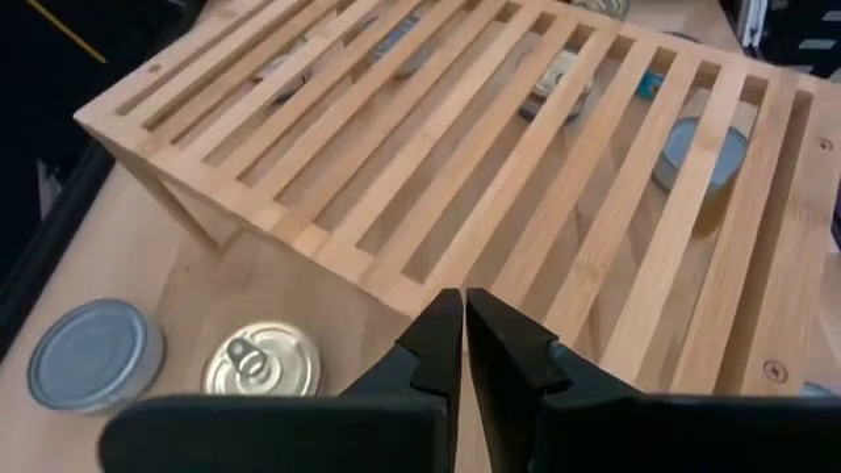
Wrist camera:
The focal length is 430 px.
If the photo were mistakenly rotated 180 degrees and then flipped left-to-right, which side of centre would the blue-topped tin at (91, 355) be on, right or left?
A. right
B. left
B. left
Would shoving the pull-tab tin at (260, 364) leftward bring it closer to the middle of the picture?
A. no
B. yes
A. no
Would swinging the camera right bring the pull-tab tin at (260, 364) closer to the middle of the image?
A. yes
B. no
B. no
